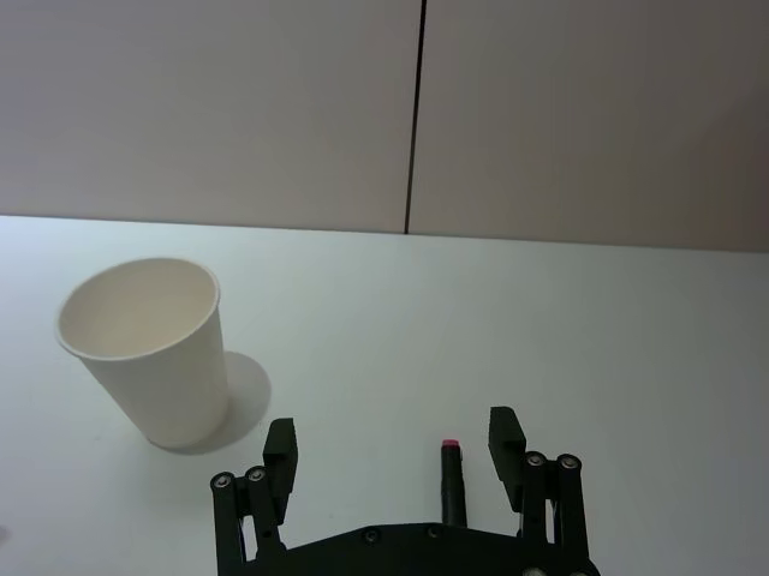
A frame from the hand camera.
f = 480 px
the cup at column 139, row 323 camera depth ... 31.5 centimetres
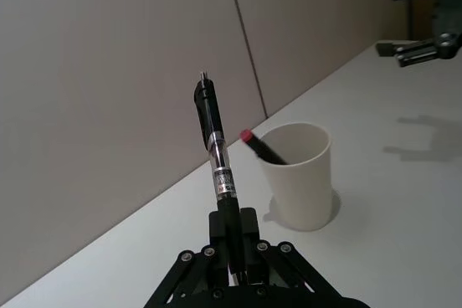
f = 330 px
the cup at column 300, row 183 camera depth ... 35.7 centimetres
